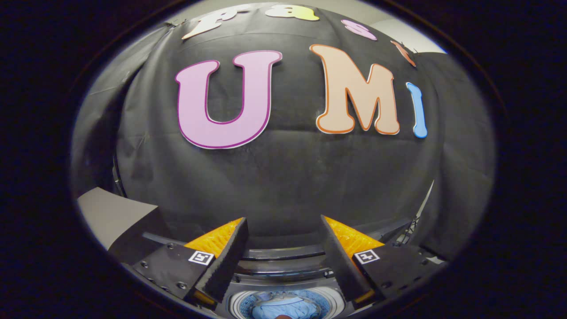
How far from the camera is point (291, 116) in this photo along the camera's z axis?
0.29 m

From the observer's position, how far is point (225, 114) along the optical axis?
0.29 m

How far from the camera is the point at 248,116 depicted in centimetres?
28.6

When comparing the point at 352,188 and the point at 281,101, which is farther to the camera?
the point at 352,188

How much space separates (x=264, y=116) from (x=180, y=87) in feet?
0.86

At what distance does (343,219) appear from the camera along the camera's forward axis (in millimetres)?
396

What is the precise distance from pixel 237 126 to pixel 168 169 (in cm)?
26.1

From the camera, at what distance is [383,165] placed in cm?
35.4

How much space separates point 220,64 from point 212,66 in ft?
0.07

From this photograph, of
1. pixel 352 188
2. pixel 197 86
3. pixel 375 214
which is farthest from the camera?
pixel 375 214

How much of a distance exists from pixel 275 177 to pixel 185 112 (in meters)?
0.30

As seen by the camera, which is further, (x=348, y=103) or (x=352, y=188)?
(x=352, y=188)

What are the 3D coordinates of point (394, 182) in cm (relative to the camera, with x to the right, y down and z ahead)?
(35.2, 6.4, 37.8)

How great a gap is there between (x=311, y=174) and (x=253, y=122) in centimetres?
18.8

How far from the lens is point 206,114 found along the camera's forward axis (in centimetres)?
28.1

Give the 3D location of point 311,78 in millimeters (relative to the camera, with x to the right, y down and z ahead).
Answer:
(54, -225, 268)

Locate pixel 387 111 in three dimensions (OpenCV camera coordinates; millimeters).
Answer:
(276, -169, 301)

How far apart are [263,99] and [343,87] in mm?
186

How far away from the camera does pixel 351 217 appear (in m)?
0.40

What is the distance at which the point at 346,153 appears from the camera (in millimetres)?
330

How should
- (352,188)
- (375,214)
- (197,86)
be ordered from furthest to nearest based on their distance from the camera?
(375,214) → (352,188) → (197,86)

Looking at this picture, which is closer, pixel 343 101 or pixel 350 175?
pixel 343 101

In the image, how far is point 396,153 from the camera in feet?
1.15
